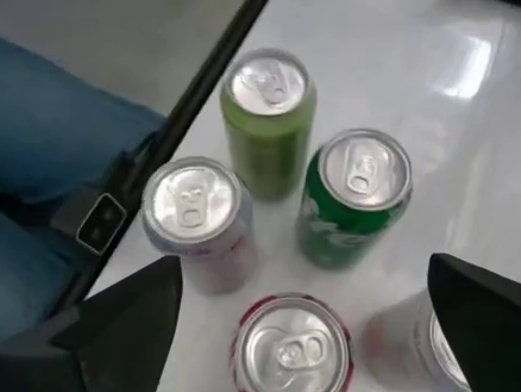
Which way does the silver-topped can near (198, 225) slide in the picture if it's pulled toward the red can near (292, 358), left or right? right
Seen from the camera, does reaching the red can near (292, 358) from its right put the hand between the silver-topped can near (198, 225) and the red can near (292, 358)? no
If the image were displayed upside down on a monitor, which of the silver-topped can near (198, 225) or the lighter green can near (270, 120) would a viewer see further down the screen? the lighter green can
